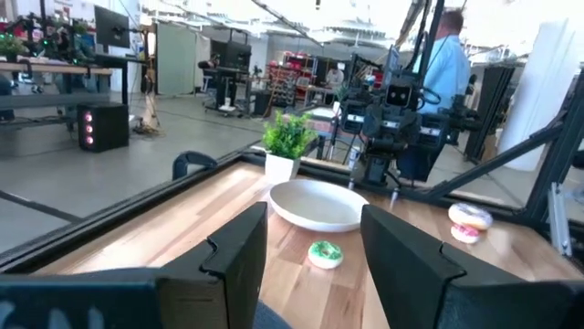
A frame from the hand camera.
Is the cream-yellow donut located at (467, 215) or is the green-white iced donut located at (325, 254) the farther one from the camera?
cream-yellow donut
